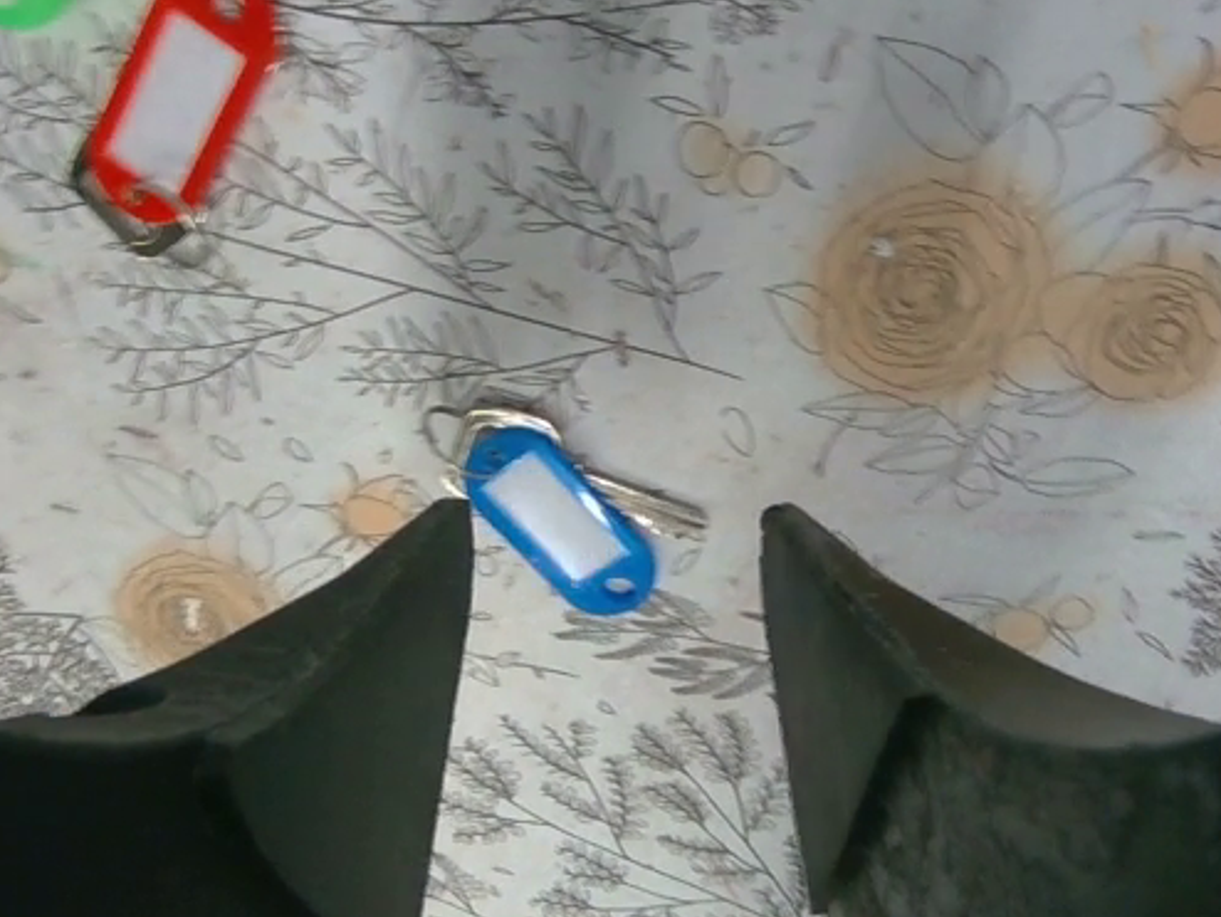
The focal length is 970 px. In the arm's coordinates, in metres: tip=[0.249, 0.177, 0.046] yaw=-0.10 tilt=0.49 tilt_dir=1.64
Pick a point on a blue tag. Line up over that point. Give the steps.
Blue tag: at (525, 483)
Going straight down, the gripper lands at: (636, 415)
Error right in the picture ≈ -0.023 m
Error up in the picture ≈ -0.015 m
Picture right, in the arm's axes = (cos(yaw), sin(yaw)) = (cos(-0.10), sin(-0.10)) = (0.995, -0.100)
Picture up, in the arm's axes = (-sin(yaw), cos(yaw)) = (0.100, 0.995)
Move = error right × picture right + error up × picture up = -0.023 × (0.995, -0.100) + (-0.015) × (0.100, 0.995) = (-0.024, -0.013) m
Goal = tip + move = (0.249, 0.177) + (-0.024, -0.013) = (0.225, 0.164) m
Length of the move = √((-0.024)² + (-0.013)²) = 0.027 m
Lined up to begin with (within 0.02 m)? 0.027 ≥ 0.02, so no
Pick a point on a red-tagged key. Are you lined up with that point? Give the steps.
Red-tagged key: at (206, 45)
Going straight down, the gripper lands at: (636, 415)
Error right in the picture ≈ -0.073 m
Error up in the picture ≈ 0.068 m
Picture right, in the arm's axes = (cos(yaw), sin(yaw)) = (cos(-0.10), sin(-0.10)) = (0.995, -0.100)
Picture up, in the arm's axes = (-sin(yaw), cos(yaw)) = (0.100, 0.995)
Move = error right × picture right + error up × picture up = -0.073 × (0.995, -0.100) + 0.068 × (0.100, 0.995) = (-0.066, 0.075) m
Goal = tip + move = (0.249, 0.177) + (-0.066, 0.075) = (0.183, 0.252) m
Length of the move = √((-0.066)² + 0.075²) = 0.100 m
Lined up (within 0.02 m)? 0.100 ≥ 0.02, so no
